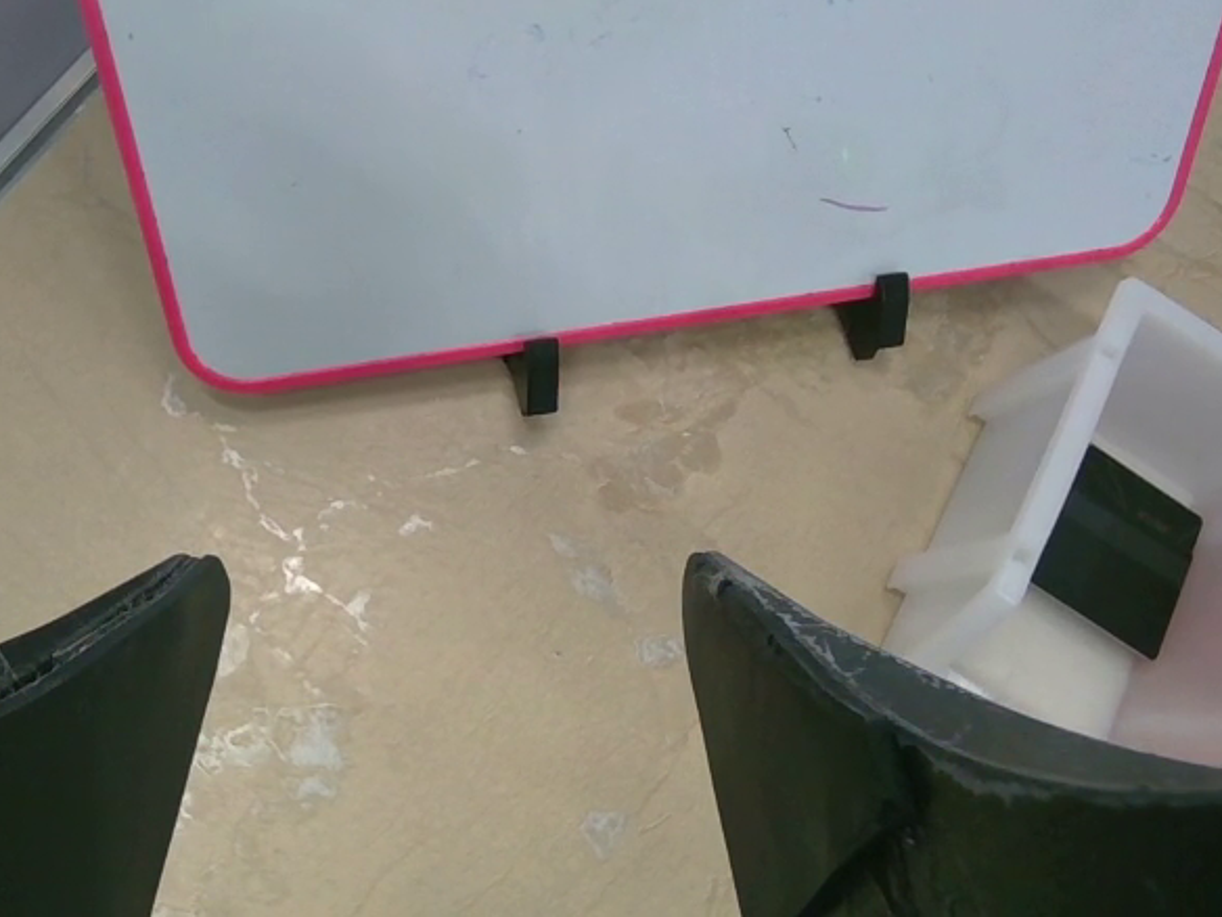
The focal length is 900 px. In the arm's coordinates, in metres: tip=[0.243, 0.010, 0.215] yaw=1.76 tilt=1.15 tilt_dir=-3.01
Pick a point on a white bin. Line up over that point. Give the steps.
White bin: pixel (1158, 392)
Spot straight below the gripper: (406, 656)
Offset right in the picture ~ 0.291 m
Offset up in the picture ~ 0.100 m
Picture right, in the arm's axes = (cos(yaw), sin(yaw)) = (cos(1.76), sin(1.76)) = (-0.188, 0.982)
Picture up, in the arm's axes = (-sin(yaw), cos(yaw)) = (-0.982, -0.188)
Move = offset right * picture right + offset up * picture up = 0.291 * (-0.188, 0.982) + 0.100 * (-0.982, -0.188) = (-0.153, 0.267) m
Goal = tip + move = (0.243, 0.010) + (-0.153, 0.267) = (0.090, 0.277) m
Distance to move = sqrt((-0.153)**2 + 0.267**2) = 0.308 m
Lined up to begin with (within 0.02 m)? 0.308 >= 0.02, so no
